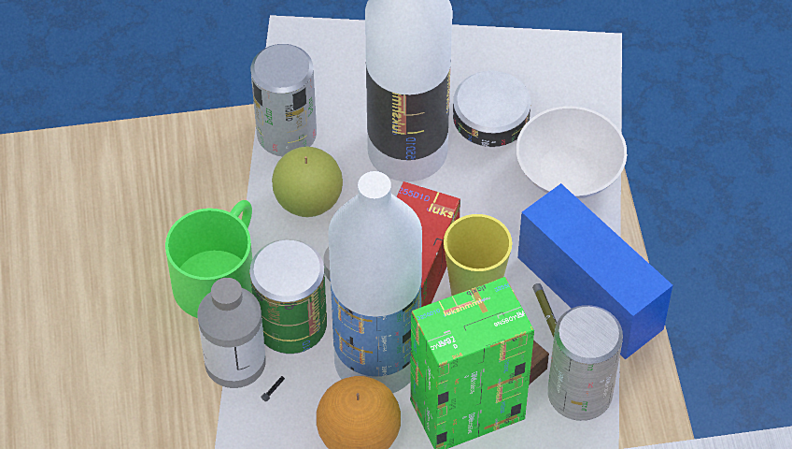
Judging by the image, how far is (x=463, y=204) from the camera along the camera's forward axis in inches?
89.21

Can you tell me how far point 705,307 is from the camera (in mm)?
3238

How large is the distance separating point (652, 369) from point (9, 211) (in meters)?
0.70

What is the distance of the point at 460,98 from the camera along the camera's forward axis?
7.551ft

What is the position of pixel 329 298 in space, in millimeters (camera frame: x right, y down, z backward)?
(-70, 78, -2199)

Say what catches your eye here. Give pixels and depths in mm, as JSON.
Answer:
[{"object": "can", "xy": [284, 98], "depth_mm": 2209}, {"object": "box", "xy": [470, 364], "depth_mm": 1976}]

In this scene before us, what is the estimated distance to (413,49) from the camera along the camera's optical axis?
2092 mm

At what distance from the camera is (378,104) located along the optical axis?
218.8 cm

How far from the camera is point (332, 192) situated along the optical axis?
7.271 feet

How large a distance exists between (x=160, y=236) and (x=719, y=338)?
4.030 feet

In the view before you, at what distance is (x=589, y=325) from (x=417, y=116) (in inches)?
12.02

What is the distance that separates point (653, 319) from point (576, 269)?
0.305ft

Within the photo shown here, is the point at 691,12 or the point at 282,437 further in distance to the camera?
the point at 691,12

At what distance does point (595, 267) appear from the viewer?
83.44 inches

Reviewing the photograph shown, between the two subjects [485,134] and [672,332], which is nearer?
[485,134]

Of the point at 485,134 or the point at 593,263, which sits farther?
the point at 485,134

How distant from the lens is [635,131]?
134.82 inches

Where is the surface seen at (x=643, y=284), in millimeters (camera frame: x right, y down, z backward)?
(248, 60, -2108)
